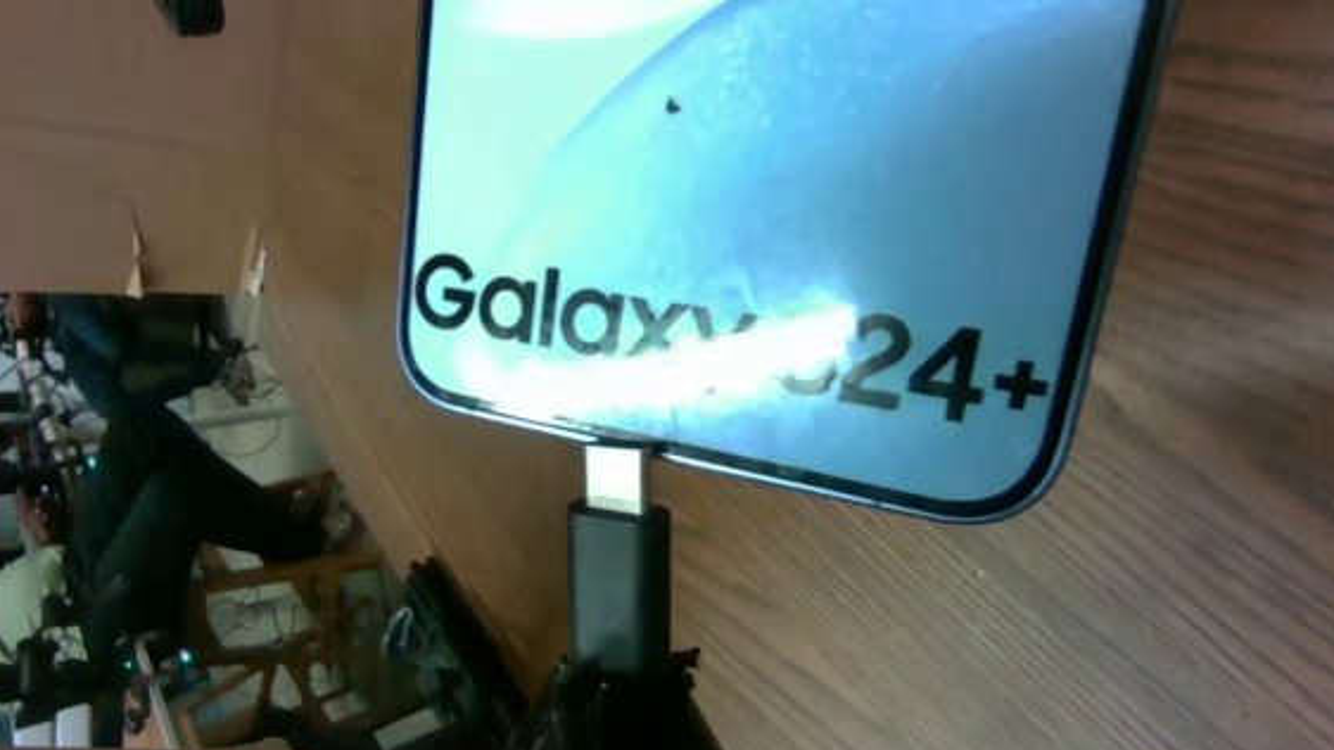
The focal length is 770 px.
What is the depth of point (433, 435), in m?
0.56
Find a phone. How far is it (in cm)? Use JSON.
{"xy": [767, 205], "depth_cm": 7.6}
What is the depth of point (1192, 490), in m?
0.23
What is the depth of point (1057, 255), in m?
0.07
